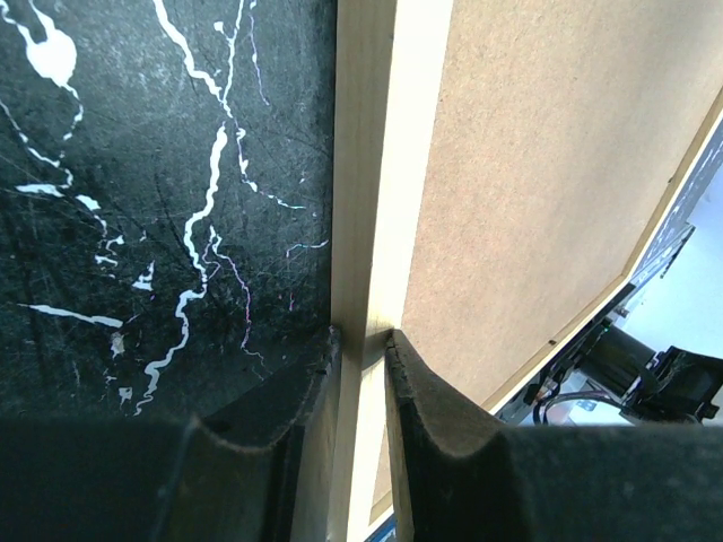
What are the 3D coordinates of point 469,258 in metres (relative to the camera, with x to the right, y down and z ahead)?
(0.040, -0.005, 0.181)

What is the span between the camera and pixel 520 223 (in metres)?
0.20

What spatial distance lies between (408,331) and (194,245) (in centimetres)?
9.8

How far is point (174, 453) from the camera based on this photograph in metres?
0.03

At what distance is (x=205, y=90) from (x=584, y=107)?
0.15 meters

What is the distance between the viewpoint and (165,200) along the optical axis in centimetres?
8.7

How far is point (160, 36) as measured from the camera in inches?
2.84

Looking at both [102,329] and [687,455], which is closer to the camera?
[687,455]

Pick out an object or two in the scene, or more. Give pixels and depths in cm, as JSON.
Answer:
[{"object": "desk", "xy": [66, 226], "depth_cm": 7.7}]

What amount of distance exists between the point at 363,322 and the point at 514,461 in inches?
4.10

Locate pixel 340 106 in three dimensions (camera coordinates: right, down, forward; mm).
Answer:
(-4, -34, 102)

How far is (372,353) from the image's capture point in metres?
0.15

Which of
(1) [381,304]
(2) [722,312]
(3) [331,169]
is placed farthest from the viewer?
(2) [722,312]

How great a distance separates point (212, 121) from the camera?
0.09 metres

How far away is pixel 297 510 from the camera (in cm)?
6.7

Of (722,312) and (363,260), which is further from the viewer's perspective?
(722,312)

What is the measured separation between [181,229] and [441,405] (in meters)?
0.06

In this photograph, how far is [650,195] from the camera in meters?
0.35
